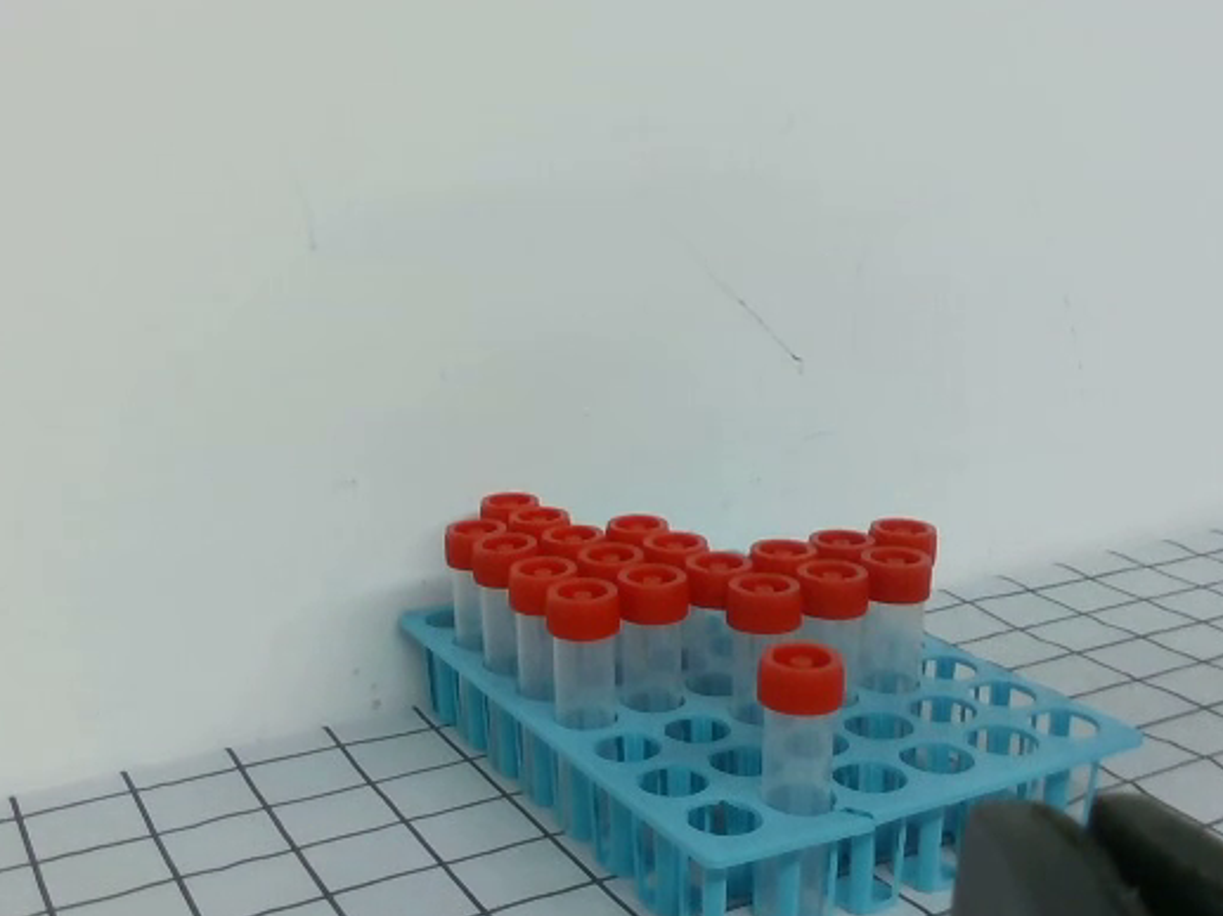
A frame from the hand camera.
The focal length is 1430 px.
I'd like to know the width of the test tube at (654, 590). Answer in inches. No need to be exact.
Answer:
1 inch
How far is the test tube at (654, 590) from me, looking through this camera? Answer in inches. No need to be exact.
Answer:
23 inches
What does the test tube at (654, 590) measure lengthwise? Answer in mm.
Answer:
61 millimeters
